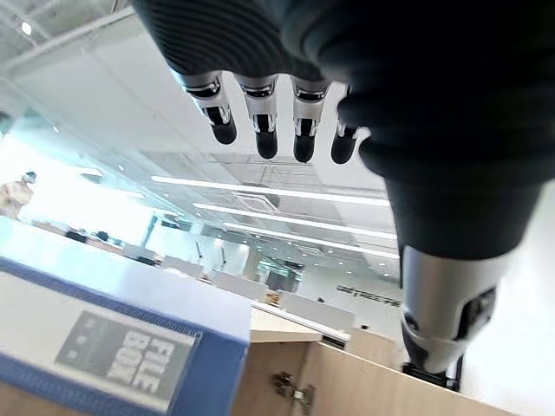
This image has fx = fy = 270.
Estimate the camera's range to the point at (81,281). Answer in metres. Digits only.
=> 0.106
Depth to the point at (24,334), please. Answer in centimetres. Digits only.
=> 8.2
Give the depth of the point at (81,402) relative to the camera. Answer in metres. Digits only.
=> 0.074
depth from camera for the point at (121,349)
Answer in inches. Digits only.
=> 3.5
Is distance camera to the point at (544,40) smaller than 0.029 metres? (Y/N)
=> N
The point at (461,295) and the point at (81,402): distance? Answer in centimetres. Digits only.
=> 11.2
